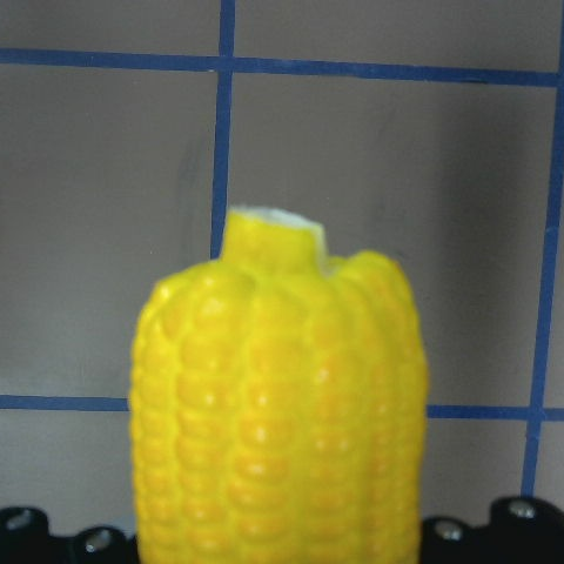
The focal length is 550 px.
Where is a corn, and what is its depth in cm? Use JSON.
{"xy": [277, 394], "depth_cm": 10.1}
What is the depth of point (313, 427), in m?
0.102
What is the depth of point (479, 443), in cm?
39.8
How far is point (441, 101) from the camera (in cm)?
37.0
